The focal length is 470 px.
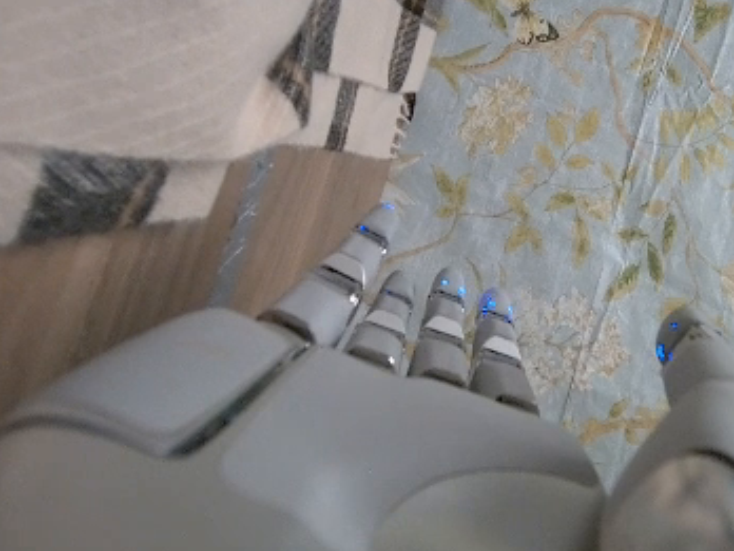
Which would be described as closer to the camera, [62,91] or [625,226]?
[62,91]

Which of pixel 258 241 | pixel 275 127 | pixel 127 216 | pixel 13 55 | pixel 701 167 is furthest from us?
pixel 701 167

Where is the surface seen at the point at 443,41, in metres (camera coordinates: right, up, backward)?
(0.088, 0.241, -0.512)

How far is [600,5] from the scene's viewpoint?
476 millimetres

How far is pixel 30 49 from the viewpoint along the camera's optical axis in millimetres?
115

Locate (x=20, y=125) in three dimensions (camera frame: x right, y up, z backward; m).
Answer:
(-0.069, 0.029, -0.119)

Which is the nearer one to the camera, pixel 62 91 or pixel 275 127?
pixel 62 91

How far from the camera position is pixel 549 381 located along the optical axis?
1.497 ft

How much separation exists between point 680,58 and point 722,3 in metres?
0.08

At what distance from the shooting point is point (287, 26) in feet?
0.53

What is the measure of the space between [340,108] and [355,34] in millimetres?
42

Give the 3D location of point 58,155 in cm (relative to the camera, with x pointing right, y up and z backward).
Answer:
(-6.7, 2.6, -12.7)

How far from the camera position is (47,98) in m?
0.12

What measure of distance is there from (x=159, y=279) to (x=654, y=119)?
1.614 ft

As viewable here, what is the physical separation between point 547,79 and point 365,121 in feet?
0.81

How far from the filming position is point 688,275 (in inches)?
17.06

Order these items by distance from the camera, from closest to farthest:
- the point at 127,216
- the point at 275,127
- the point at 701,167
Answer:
the point at 127,216 < the point at 275,127 < the point at 701,167

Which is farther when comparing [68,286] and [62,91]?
[68,286]

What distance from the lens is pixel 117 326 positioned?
0.18 m

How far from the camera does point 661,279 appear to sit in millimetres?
440

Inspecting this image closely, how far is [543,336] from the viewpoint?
0.46 metres

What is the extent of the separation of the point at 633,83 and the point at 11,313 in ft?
1.76

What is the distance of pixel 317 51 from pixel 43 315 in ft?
0.52
